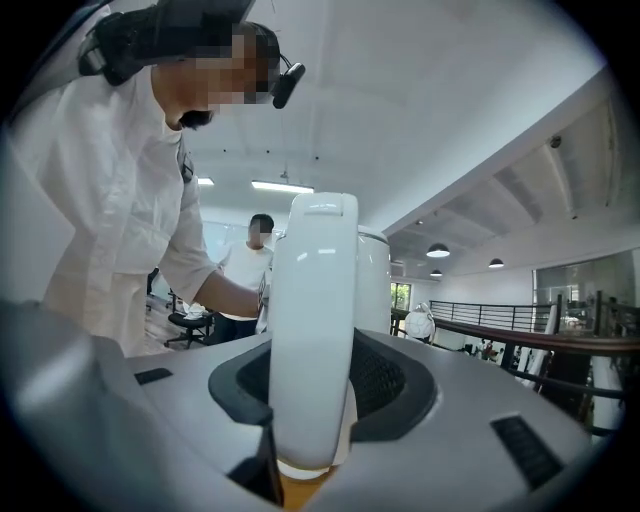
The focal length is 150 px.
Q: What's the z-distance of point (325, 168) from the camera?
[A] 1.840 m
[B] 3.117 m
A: B
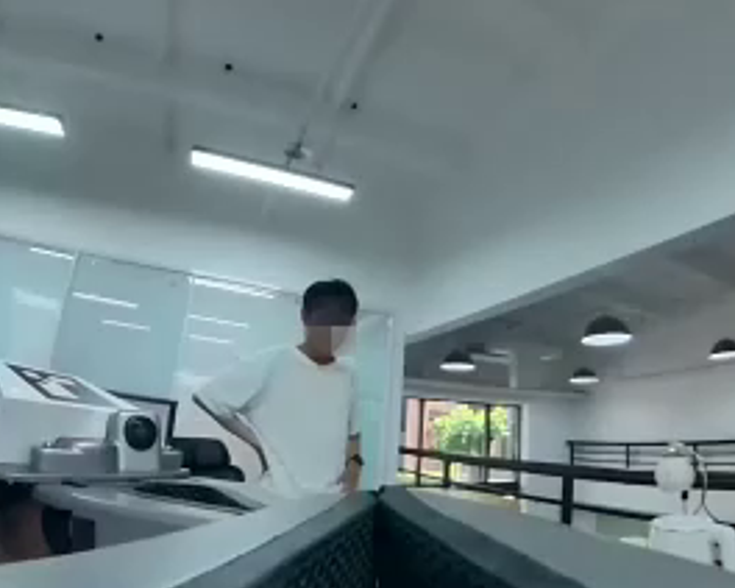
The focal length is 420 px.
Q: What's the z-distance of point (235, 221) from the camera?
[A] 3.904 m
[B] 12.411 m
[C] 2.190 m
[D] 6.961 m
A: A
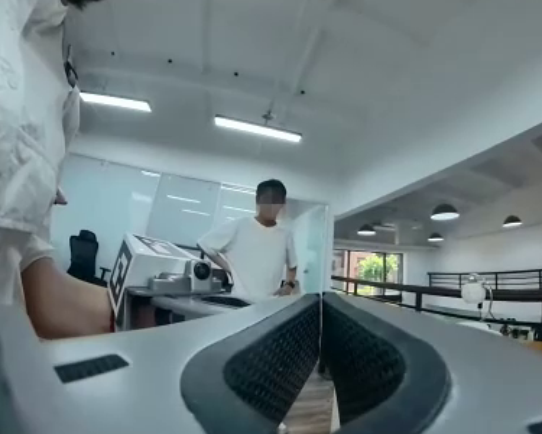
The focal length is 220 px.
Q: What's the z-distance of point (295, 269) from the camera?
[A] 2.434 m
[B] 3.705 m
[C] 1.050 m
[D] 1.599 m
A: D
